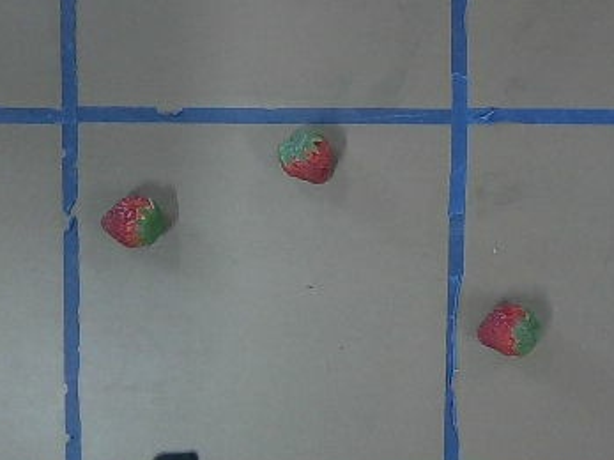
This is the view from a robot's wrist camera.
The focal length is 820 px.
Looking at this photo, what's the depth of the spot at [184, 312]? Approximately 0.530 m.
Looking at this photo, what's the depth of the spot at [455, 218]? Approximately 0.509 m.
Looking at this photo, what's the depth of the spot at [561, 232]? Approximately 0.504 m.
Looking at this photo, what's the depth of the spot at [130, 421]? Approximately 0.541 m.
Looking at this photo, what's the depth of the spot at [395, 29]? Approximately 0.496 m.
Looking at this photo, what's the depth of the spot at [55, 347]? Approximately 0.539 m.
